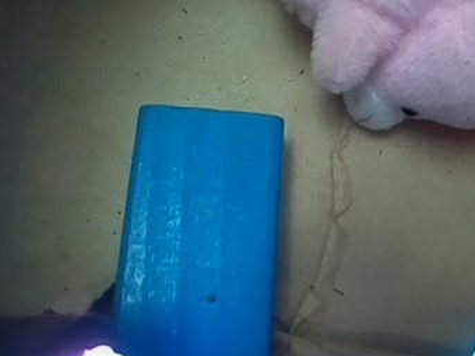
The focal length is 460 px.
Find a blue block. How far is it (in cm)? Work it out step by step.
Pixel: (196, 268)
Edge pixels: (118, 267), (274, 277)
Size in the image = √((274 − 118)² + (277 − 267)²) = 156 px
Physical size ≈ 3.0 cm
Distance from the camera = focal length × physical size ÷ size in the image = 460 × 3.0 ÷ 156 = 8.8 cm
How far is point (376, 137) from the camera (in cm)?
11.3
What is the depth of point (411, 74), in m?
0.09
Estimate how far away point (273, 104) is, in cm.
11.4
